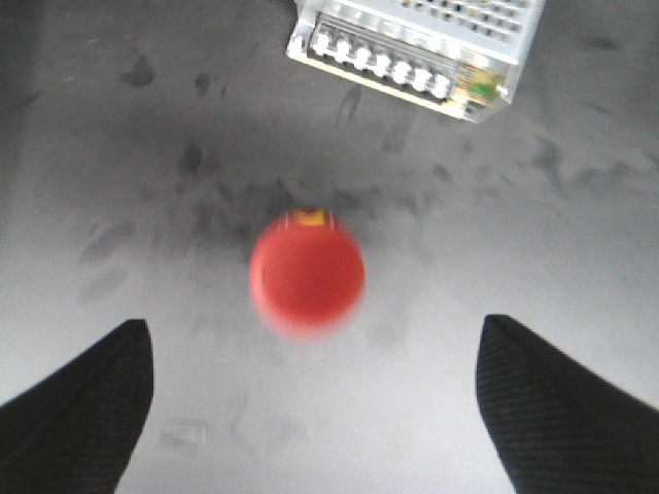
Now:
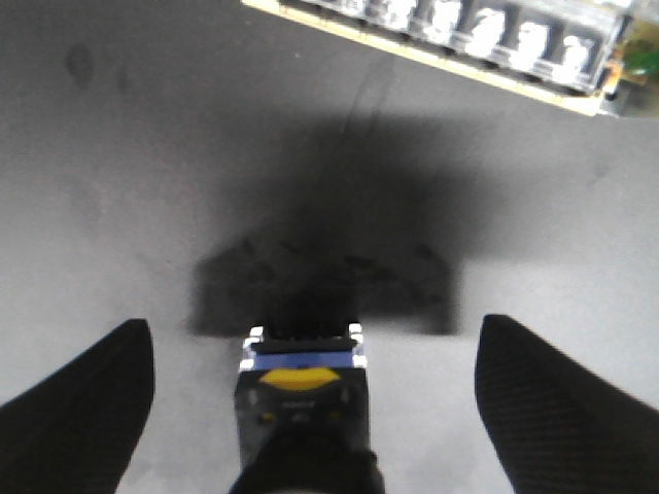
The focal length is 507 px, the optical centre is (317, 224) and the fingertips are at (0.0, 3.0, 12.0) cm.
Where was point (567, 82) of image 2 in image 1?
[441, 96]
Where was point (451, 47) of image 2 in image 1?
[386, 78]
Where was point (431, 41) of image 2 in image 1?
[377, 75]
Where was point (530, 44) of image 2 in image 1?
[421, 76]
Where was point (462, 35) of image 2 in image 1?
[391, 72]
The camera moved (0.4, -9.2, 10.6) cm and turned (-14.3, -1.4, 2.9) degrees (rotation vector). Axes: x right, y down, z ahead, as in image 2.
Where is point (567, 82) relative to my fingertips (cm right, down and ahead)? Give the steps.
Match in image 1: (441, 96)
Lens distortion: small
With the camera's turn undone = (441, 96) rotated by (14.3, 1.4, -2.9) degrees = (457, -60)
Shift in y = -60 - 82 = -142 px
Pixels from centre = -60 - 224 = -284 px
Depth = (focal length × move down - pixels from centre × move ahead) / shift = (507 × (-9.2) - (-284) × 10.6) / (-142) = (-4664.4 - (-3010.4)) / (-142) = -1654 / (-142) = 11.6 cm
Right of the camera = (x - centre x) × depth / focal length = (567 - 317) × 11.6 / 507 = 5.7 cm
Down from the camera = (y - centre y) × depth / focal length = (82 - 224) × 11.6 / 507 = -3.2 cm
Offset = (right, down, depth) - fingertips = (5.7, -3.2, 11.6) - (0.0, 3.0, 12.0) = (5.7, -6.2, -0.4) cm
Would closing now pinch that exact spot? no
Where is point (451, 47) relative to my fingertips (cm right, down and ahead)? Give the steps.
Match in image 1: (386, 78)
Lens distortion: small
With the camera's turn undone = (386, 78) rotated by (14.3, 1.4, -2.9) degrees = (396, -78)
Shift in y = -78 - 47 = -125 px
Pixels from centre = -78 - 224 = -302 px
Depth = (focal length × move down - pixels from centre × move ahead) / shift = (507 × (-9.2) - (-302) × 10.6) / (-125) = (-4664.4 - (-3201.2)) / (-125) = -1463.2 / (-125) = 11.7 cm
Right of the camera = (x - centre x) × depth / focal length = (451 - 317) × 11.7 / 507 = 3.1 cm
Down from the camera = (y - centre y) × depth / focal length = (47 - 224) × 11.7 / 507 = -4.1 cm
Offset = (right, down, depth) - fingertips = (3.1, -4.1, 11.7) - (0.0, 3.0, 12.0) = (3.1, -7.1, -0.3) cm
Would closing now pinch that exact spot? no
